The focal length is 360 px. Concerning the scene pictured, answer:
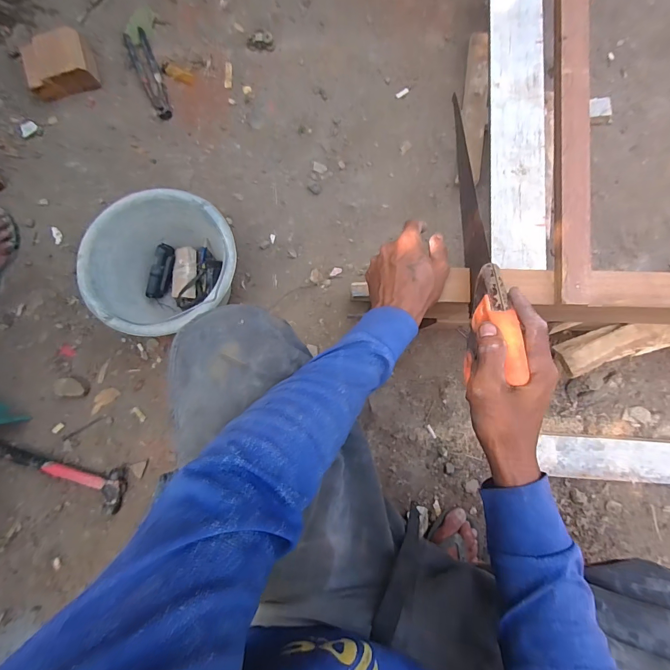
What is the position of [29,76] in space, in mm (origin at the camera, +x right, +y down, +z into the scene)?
(-615, -519, 743)

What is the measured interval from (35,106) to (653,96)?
4.164 feet

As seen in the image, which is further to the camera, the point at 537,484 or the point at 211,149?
the point at 211,149

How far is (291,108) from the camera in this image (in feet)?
2.498

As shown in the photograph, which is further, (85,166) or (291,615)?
(85,166)

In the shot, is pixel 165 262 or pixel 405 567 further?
pixel 165 262

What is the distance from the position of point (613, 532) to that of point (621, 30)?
991 millimetres

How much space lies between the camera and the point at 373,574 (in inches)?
17.28

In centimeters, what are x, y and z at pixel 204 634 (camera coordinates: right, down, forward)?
(-6.1, 14.0, 16.4)

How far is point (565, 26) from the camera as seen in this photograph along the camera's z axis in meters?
0.442

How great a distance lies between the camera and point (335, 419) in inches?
12.33

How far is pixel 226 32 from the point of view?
769 mm

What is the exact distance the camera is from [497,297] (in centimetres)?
36.5

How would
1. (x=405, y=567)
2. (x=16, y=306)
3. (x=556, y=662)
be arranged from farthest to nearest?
(x=16, y=306)
(x=405, y=567)
(x=556, y=662)

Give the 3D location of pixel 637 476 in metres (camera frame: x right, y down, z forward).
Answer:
(0.565, 0.265, 0.650)

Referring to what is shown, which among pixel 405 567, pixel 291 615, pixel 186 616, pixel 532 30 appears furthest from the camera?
pixel 532 30

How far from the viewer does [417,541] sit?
0.489 metres

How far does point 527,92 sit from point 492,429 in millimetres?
586

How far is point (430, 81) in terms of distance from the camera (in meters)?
0.751

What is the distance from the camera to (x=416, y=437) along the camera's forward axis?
71.0 cm

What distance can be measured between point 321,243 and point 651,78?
0.725 m

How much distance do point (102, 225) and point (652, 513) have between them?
1.118 meters

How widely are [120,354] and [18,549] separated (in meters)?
0.424
